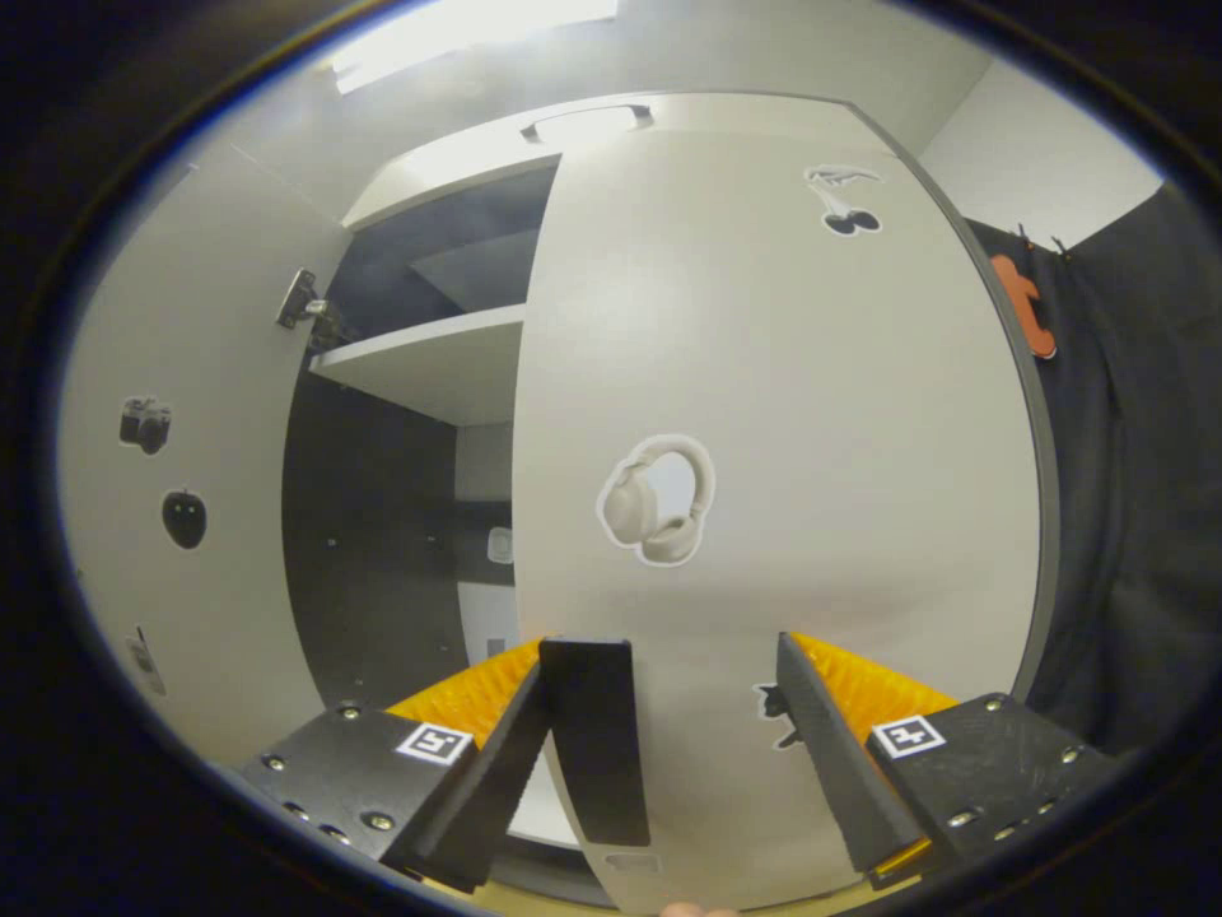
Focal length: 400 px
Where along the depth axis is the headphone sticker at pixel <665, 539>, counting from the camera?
6.1 in
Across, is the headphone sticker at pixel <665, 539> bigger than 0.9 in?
yes
